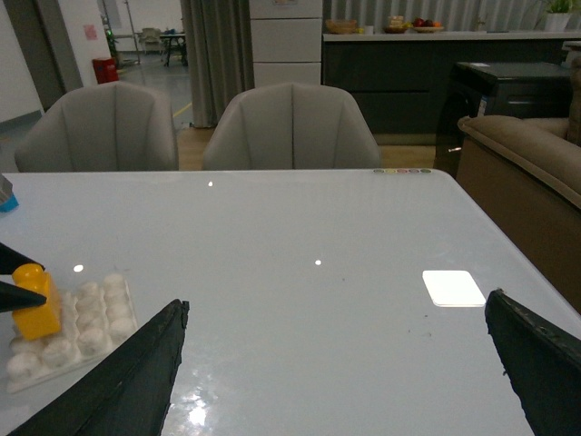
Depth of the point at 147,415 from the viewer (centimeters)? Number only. 7.9
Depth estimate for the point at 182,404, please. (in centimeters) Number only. 35.9
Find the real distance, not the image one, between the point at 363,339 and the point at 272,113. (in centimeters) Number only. 73.3
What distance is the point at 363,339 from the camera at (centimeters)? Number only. 43.2
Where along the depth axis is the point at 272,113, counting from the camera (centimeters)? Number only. 100.2
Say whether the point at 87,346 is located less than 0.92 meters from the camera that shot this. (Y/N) Y
